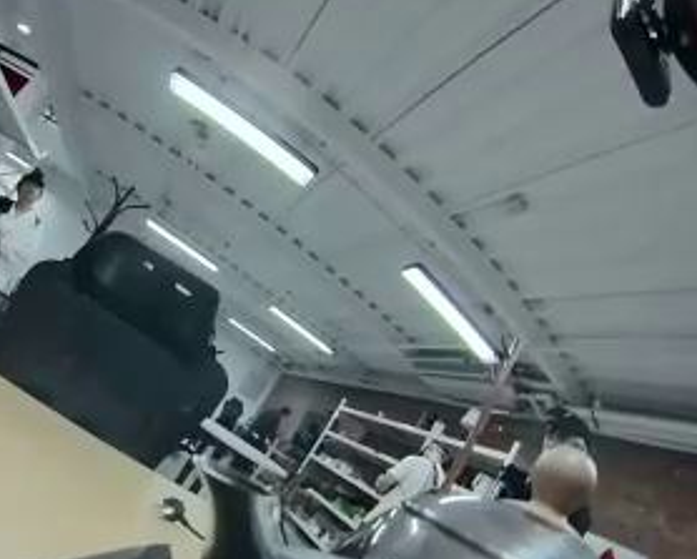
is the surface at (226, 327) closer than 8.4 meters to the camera yes
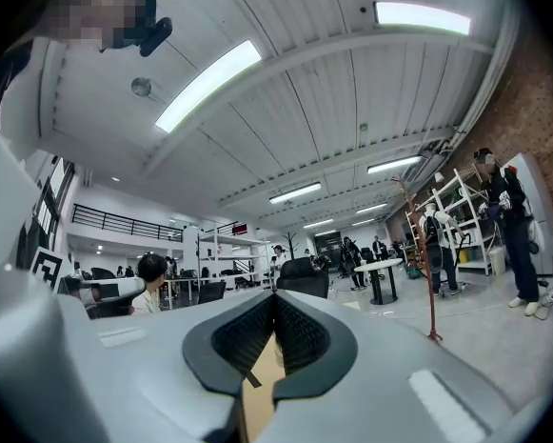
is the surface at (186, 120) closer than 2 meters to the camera yes
